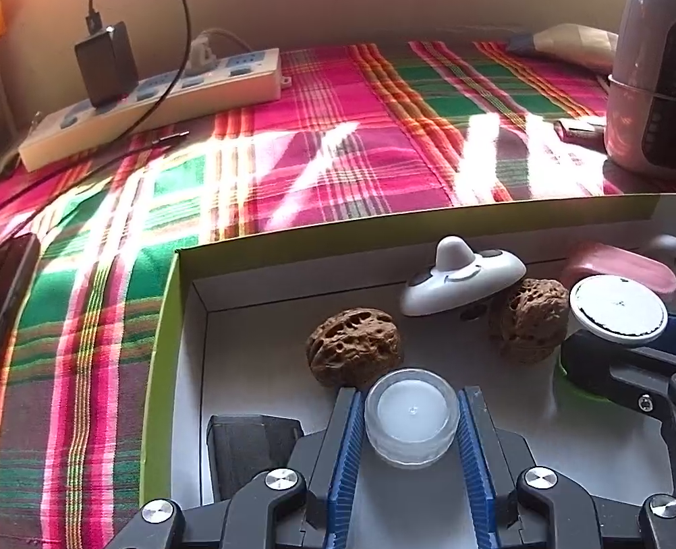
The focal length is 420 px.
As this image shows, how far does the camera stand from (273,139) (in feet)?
0.841

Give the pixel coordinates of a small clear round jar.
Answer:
[410,424]

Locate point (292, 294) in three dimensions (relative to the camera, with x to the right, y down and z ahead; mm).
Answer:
(-18, 7, 159)

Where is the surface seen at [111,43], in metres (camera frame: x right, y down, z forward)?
(-0.194, -0.187, 0.266)

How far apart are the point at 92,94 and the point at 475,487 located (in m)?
0.386

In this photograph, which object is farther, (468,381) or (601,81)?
(601,81)

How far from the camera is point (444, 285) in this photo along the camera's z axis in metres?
0.127

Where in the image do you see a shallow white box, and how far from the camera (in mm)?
(193, 307), 147 mm

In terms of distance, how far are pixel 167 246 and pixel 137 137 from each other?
16.0 centimetres

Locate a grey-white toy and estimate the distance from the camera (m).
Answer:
(461, 279), 0.125 m

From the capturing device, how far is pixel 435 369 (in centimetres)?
13.7

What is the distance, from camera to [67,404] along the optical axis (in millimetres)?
142

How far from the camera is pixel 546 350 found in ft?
0.392

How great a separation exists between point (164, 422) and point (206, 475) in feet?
0.087

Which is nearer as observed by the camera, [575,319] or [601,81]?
[575,319]

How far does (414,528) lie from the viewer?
4.03 inches

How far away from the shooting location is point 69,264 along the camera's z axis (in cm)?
20.0

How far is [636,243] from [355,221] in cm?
13.6

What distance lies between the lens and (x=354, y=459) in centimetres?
9.8

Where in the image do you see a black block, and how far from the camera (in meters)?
(249, 442), 0.105 meters
